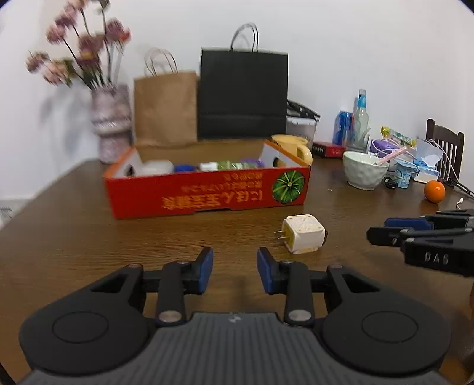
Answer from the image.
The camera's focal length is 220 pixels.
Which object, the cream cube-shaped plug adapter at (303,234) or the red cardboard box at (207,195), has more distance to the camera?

The red cardboard box

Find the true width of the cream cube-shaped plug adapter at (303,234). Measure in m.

0.057 metres

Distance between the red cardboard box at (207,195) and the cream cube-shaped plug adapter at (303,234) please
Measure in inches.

6.0 inches

